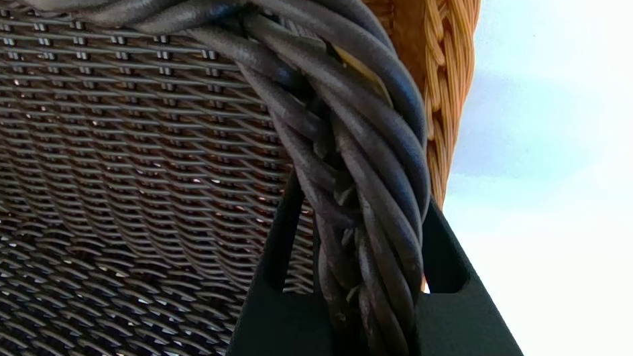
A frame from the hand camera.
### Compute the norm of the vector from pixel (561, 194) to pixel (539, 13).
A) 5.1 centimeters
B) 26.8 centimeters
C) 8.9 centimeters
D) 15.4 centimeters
D

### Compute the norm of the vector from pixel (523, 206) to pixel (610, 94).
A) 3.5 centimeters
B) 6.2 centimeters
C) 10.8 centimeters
C

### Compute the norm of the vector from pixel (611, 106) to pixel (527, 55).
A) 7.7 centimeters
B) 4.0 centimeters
A

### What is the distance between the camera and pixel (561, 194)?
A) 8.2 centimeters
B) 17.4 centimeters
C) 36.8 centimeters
C

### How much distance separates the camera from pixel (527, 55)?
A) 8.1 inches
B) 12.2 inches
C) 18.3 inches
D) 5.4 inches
B

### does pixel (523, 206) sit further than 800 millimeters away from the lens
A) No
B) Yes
A

